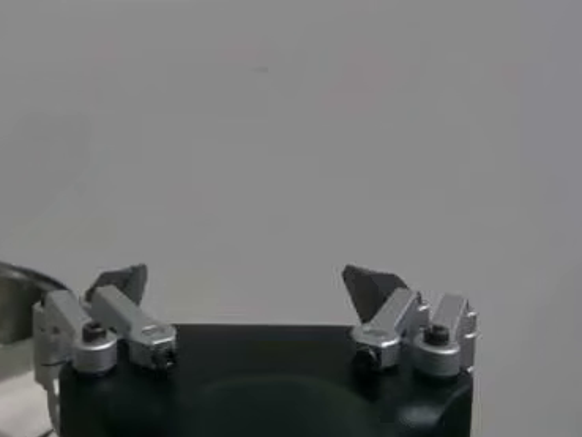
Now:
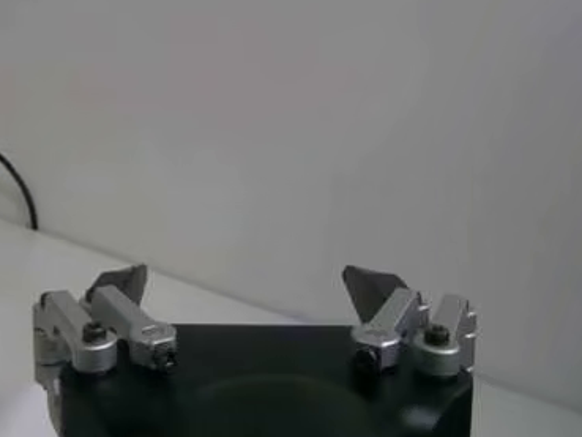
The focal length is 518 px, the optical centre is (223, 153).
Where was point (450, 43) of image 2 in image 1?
[534, 261]
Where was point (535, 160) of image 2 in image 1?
out of view
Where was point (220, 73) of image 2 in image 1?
[307, 287]
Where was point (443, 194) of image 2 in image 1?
[553, 415]
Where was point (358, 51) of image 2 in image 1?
[442, 268]
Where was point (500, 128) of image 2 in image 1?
out of view
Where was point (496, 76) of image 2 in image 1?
out of view
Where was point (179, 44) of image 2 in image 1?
[266, 260]
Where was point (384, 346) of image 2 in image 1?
on the gripper
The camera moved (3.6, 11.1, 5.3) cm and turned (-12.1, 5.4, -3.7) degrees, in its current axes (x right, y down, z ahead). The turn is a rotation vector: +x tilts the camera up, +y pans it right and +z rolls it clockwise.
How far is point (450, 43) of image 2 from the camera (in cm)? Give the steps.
Match in image 1: (534, 261)
Lens distortion: small
With the camera's turn undone = (534, 261) rotated by (12.1, -5.4, 3.7) degrees = (461, 164)
Disparity in y = 164 - 43 = 121 px
Pixels from centre = 164 - 153 = 11 px
Depth = (focal length * move down - pixels from centre * move ahead) / disparity = (518 * 11.1 - 11 * 5.3) / 121 = (5749.8 - 58.3) / 121 = 5691.5 / 121 = 47.0 cm
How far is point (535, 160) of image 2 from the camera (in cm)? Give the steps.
Match in image 1: out of view, so can't triangulate
Depth by eye: about 44.9 cm
